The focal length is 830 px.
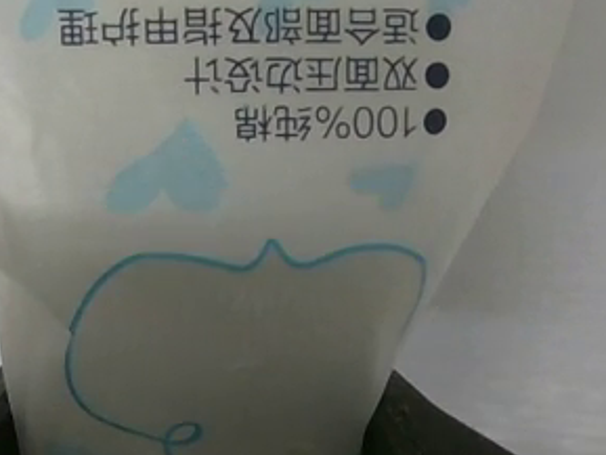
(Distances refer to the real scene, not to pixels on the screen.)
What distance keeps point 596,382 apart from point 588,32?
0.107 meters

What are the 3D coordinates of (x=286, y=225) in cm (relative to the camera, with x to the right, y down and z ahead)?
(-0.2, 0.0, 10.4)

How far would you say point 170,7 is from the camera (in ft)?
0.303

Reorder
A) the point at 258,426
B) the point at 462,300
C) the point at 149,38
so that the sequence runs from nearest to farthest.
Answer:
the point at 149,38
the point at 258,426
the point at 462,300

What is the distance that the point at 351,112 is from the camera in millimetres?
100

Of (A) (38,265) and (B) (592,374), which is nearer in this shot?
(A) (38,265)

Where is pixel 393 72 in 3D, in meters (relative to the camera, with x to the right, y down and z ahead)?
(0.011, -0.018, 0.100)

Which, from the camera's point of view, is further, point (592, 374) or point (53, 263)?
point (592, 374)

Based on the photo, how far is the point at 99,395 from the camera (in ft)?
0.353

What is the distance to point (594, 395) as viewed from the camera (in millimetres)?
265

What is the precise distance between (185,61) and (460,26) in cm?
3.4

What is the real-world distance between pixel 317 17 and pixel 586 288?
0.616ft

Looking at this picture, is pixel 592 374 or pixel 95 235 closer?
pixel 95 235

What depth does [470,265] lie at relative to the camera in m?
0.255

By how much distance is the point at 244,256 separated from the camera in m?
0.104

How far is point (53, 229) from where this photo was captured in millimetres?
100

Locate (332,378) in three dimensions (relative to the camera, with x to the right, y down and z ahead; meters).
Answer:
(0.004, 0.021, 0.114)

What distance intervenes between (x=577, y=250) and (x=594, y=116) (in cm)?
4.0

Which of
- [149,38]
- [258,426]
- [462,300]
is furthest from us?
[462,300]

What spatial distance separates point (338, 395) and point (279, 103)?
0.139ft

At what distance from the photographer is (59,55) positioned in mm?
93

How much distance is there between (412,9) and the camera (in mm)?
99

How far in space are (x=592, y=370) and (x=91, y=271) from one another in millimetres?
203
